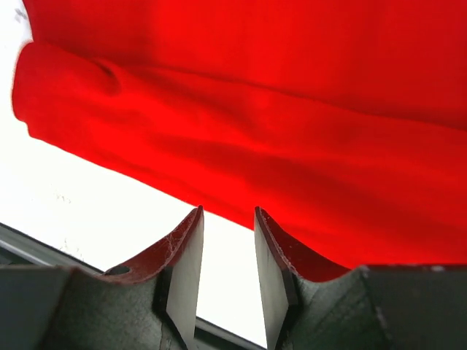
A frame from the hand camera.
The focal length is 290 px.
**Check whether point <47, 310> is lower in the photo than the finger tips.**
Yes.

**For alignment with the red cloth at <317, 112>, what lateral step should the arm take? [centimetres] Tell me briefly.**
Laterally, the red cloth at <317, 112> lies away from the gripper tips by 5.0 cm right.

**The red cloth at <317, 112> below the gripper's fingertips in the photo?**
No.

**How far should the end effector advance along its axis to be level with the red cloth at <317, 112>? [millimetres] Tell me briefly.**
To be level with the red cloth at <317, 112>, the gripper must still advance 49 mm.

